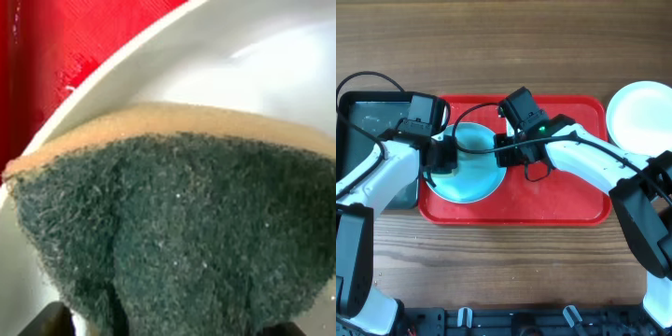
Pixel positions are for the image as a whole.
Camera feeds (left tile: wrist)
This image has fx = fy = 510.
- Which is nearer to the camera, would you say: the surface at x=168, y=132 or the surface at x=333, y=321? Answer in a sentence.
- Of the two, the surface at x=168, y=132 and the surface at x=333, y=321, the one nearest the camera is the surface at x=168, y=132.
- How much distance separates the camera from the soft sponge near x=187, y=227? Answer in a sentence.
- From where the picture was taken, the soft sponge near x=187, y=227 is about 84 millimeters away.
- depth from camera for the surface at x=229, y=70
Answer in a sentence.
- The surface at x=229, y=70 lies at roughly 104 millimeters from the camera.
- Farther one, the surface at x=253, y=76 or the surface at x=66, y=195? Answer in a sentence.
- Between the surface at x=253, y=76 and the surface at x=66, y=195, the greater distance from the camera belongs to the surface at x=253, y=76.
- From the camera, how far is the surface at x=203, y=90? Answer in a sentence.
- The depth of the surface at x=203, y=90 is 104 millimeters.
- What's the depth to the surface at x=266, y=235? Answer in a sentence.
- The estimated depth of the surface at x=266, y=235 from the camera is 87 millimeters.
